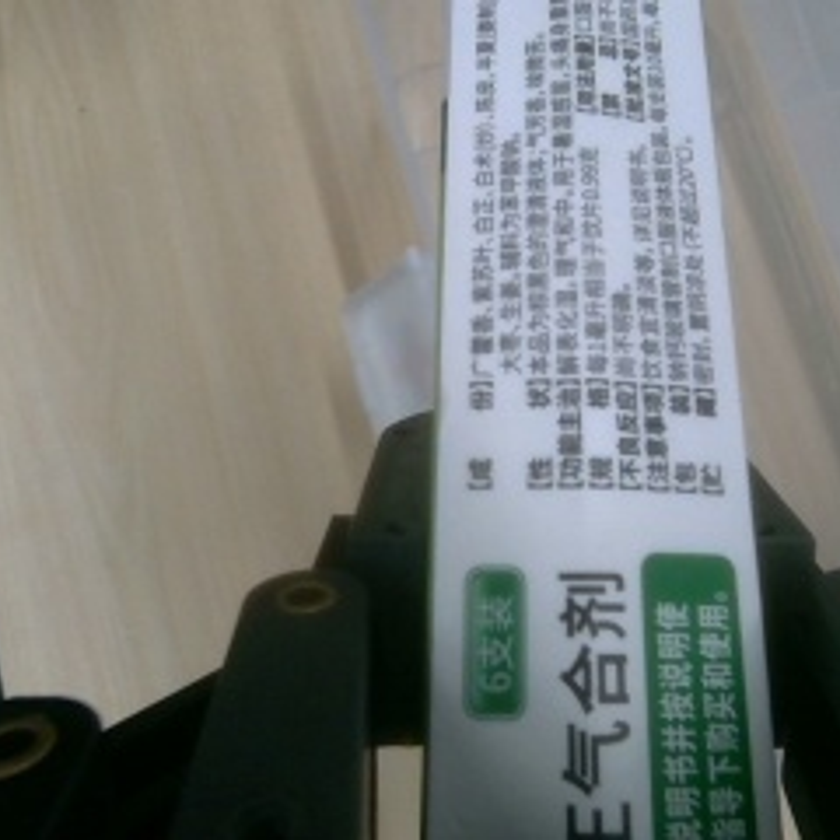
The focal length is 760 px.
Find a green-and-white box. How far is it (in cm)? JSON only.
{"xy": [596, 631], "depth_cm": 7.0}
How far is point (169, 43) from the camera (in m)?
0.357
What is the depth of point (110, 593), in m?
0.321
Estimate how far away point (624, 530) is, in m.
0.074
